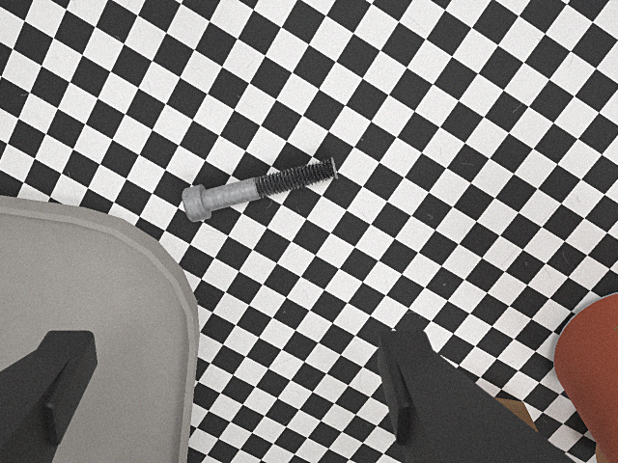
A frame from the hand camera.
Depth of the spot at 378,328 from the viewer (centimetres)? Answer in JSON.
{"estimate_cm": 25.1}
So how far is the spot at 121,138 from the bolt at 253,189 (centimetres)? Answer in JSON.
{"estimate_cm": 5.1}
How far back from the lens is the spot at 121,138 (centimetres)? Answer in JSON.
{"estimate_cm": 22.3}
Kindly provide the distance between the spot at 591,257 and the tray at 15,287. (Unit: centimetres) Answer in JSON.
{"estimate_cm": 21.7}
